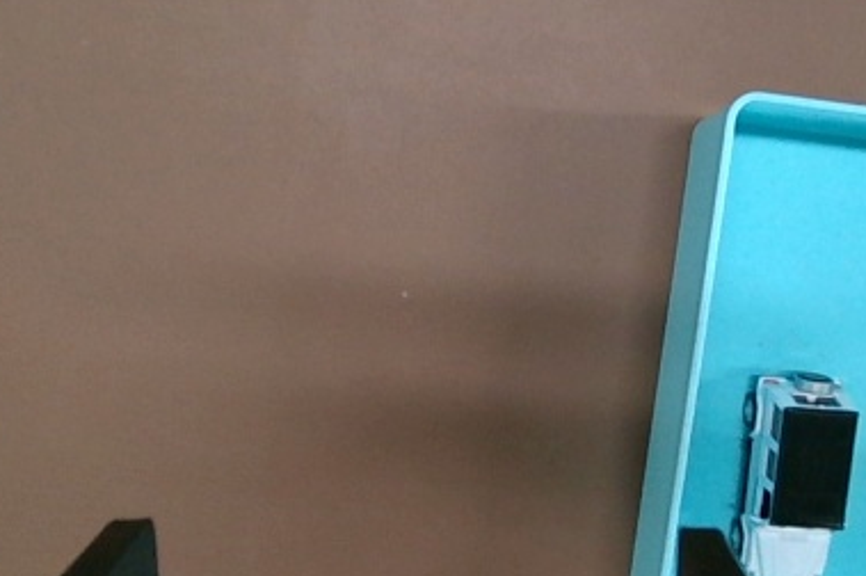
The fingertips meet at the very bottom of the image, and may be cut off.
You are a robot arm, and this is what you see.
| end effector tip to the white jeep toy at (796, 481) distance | 389 millimeters |
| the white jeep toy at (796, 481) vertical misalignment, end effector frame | down by 120 millimeters |
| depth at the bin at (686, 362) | 456 millimeters |
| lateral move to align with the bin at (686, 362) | right by 118 millimeters |
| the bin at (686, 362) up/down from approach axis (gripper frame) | down by 43 millimeters |
